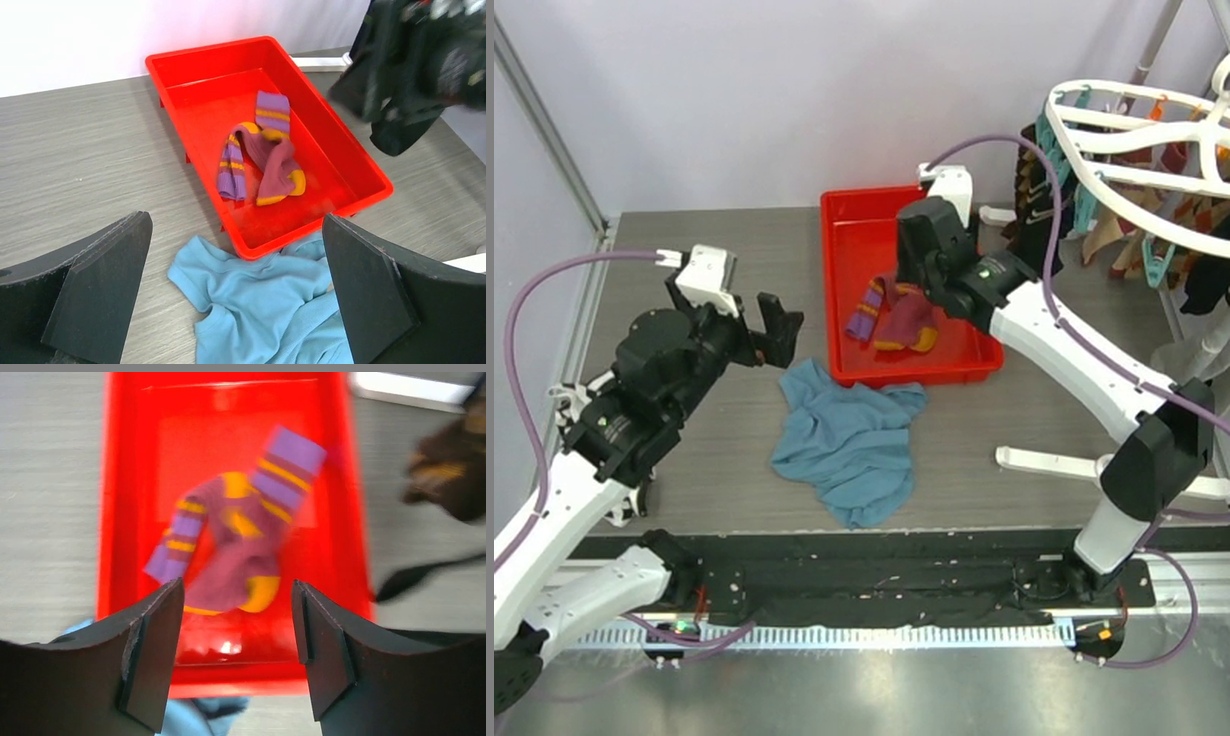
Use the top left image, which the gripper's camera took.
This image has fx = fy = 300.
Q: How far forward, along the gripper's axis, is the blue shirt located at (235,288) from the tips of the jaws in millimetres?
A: 75 mm
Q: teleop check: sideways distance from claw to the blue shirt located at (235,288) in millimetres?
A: Left: 7 mm
